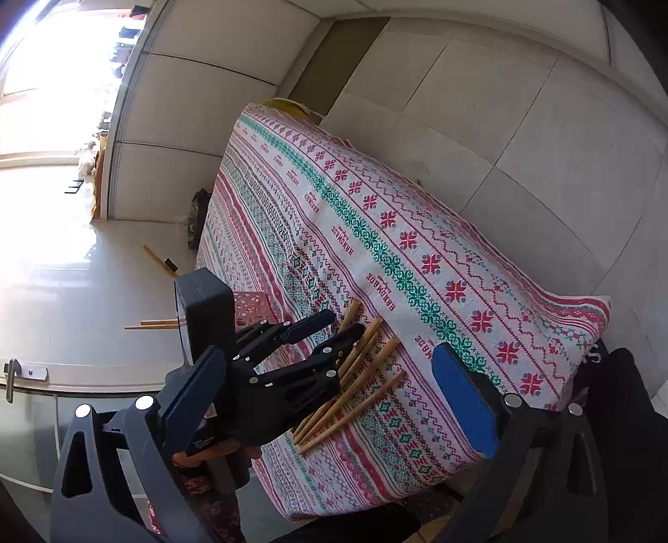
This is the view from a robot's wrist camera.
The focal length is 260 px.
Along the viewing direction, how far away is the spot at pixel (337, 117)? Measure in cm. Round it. 73
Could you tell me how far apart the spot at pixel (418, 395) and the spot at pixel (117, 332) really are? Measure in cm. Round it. 88
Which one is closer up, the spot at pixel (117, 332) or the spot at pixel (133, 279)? spot at pixel (117, 332)
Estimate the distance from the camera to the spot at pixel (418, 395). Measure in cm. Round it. 18
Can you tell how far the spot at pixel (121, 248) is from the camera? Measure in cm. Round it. 84
